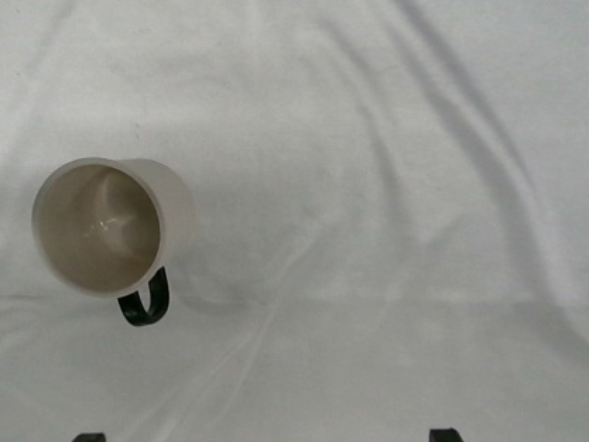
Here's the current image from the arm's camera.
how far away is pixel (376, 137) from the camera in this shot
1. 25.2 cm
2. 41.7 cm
2
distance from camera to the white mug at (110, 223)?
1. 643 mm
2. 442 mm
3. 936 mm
2
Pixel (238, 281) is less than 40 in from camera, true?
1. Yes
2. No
1
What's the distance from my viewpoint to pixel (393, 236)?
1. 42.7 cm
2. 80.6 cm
1
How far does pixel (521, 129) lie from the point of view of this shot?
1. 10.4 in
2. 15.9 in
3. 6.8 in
2
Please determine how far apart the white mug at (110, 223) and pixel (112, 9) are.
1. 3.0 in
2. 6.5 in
2
